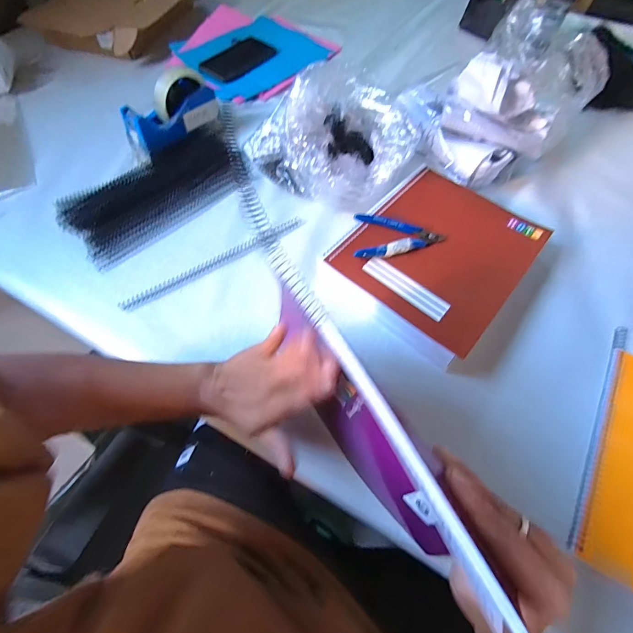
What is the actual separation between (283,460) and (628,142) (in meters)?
0.818

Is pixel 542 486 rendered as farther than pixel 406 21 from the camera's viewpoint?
No

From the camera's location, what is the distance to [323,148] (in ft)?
1.783

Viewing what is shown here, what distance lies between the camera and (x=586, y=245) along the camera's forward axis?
1.782 feet

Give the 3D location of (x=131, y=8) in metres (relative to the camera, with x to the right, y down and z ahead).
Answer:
(-0.404, -0.673, 0.719)

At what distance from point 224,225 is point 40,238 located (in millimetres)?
264

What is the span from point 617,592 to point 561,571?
209 mm

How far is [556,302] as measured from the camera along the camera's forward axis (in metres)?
0.495

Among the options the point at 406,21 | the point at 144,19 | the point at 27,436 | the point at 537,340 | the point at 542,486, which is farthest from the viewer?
the point at 406,21

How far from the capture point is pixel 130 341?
454 mm

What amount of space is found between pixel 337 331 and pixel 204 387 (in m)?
0.165

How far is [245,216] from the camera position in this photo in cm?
53.4

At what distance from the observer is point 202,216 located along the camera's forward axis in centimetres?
53.8

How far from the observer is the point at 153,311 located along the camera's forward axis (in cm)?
46.7

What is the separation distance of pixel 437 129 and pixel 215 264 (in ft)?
1.345

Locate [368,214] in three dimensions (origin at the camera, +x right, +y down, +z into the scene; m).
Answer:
(0.071, -0.144, 0.493)

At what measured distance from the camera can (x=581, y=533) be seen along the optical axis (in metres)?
0.367

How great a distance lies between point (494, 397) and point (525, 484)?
87mm

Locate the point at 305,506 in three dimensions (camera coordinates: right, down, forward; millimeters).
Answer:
(-17, 272, 549)

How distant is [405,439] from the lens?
0.215m

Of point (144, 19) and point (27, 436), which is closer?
point (27, 436)

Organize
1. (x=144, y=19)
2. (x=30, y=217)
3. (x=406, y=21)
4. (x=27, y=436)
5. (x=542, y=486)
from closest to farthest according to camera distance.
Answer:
(x=27, y=436), (x=542, y=486), (x=30, y=217), (x=144, y=19), (x=406, y=21)

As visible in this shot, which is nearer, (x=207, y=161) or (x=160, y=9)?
(x=207, y=161)
